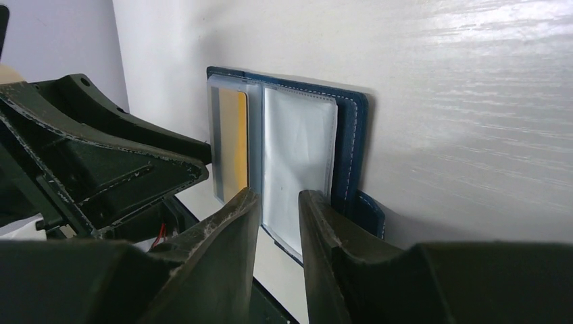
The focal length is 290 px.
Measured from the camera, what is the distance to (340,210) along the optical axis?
0.135 m

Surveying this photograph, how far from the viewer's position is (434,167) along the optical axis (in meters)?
0.101

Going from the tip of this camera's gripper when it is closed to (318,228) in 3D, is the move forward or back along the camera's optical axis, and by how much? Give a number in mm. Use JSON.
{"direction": "back", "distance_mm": 51}

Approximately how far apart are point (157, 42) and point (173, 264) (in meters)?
0.384

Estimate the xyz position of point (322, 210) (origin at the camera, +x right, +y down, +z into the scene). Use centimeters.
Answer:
(1.5, 1.9, 11.0)

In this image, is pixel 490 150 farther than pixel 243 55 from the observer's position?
No

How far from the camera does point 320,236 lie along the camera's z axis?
94mm

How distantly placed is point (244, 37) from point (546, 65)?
6.27 inches

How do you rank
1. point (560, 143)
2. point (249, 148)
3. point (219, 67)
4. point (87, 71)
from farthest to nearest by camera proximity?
1. point (87, 71)
2. point (219, 67)
3. point (249, 148)
4. point (560, 143)

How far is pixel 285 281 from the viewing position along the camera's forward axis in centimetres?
20.1

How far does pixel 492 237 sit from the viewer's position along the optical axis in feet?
0.292

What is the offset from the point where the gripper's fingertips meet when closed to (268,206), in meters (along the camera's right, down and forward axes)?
(-0.008, 0.011, 0.039)

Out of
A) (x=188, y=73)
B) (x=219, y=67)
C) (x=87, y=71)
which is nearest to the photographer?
(x=219, y=67)

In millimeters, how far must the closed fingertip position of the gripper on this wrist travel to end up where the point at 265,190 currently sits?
40

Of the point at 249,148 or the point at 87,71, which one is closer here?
the point at 249,148

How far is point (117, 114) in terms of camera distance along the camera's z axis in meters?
0.221

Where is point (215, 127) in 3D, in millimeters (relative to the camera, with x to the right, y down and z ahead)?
(-52, -25, 221)

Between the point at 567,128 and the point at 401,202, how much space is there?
0.179ft

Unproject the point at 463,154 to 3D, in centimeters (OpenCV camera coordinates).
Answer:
(5.7, -0.2, 9.2)

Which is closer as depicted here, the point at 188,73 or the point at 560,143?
the point at 560,143

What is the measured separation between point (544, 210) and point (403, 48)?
65mm

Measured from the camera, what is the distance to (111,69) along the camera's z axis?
0.630 m

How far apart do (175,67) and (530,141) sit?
0.322 meters

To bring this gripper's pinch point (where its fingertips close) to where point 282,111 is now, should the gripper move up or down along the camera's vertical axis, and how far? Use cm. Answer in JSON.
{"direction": "up", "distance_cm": 4.5}

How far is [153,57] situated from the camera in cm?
39.0

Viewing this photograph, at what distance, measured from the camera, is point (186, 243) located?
7.8cm
